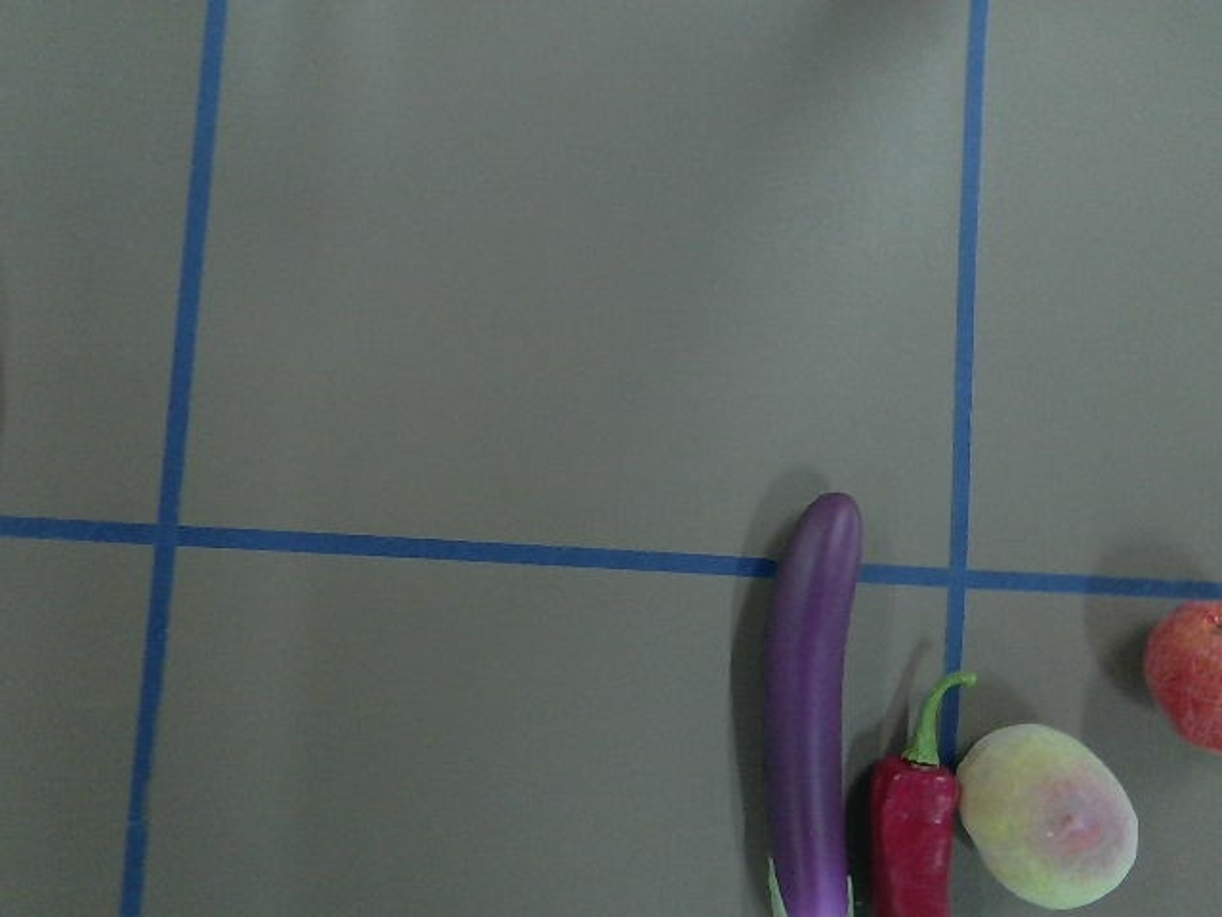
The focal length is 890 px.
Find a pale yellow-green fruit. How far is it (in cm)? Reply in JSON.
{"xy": [1051, 820], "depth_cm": 40.4}
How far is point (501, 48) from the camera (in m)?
0.453
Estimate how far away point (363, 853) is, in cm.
43.3
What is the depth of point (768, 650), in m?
0.436
